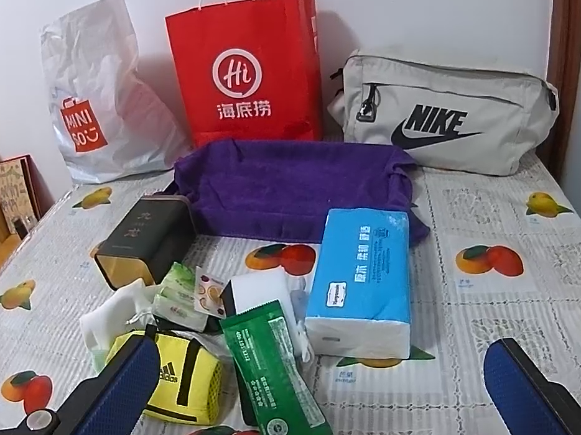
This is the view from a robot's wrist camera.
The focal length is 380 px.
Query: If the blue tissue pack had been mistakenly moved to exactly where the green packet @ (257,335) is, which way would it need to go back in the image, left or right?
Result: Right
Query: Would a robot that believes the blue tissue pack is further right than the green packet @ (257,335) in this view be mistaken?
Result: No
